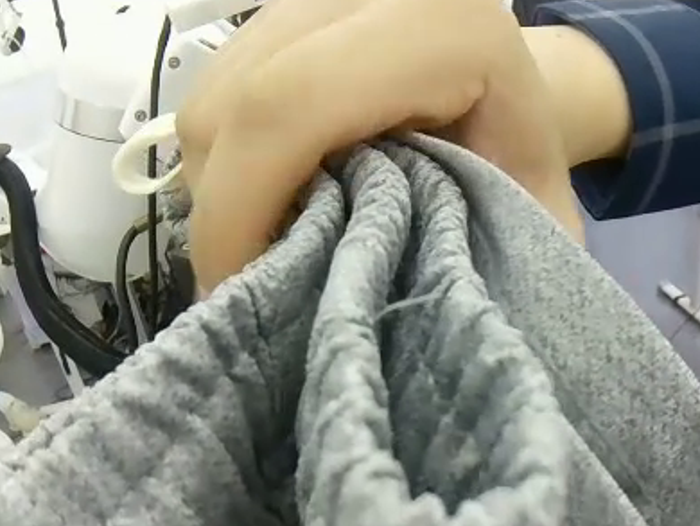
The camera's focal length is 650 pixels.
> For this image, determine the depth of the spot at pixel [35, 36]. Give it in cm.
219 cm
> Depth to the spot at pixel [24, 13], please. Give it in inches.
84 in
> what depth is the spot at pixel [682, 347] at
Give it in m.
2.17 m
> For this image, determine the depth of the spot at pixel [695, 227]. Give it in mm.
3057 mm
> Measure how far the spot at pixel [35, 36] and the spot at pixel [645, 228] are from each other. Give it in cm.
294 cm
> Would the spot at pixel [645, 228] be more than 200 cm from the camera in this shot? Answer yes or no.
yes
